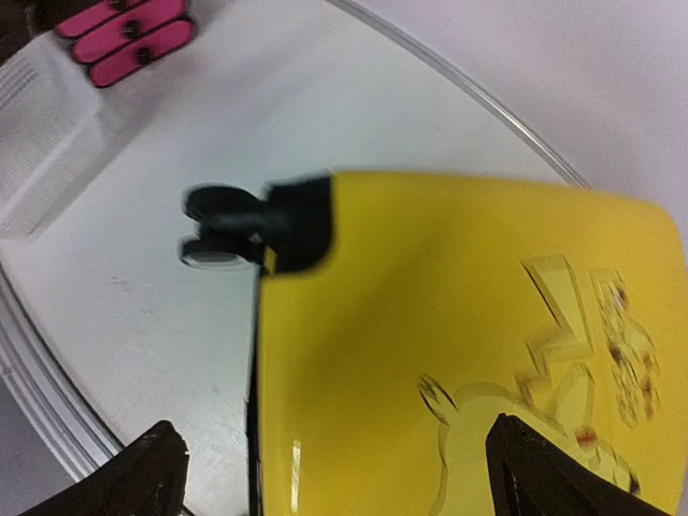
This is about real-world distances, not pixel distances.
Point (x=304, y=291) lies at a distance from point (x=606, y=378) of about twenty-two centimetres.
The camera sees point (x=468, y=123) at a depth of fifty-one centimetres.
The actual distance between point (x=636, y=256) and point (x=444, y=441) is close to twenty-one centimetres.
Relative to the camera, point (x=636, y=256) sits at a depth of twenty-two centimetres.
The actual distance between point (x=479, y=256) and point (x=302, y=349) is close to twelve centimetres.
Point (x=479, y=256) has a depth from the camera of twenty-one centimetres.
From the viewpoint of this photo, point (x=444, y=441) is nineteen centimetres away.
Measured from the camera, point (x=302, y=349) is twenty centimetres away.
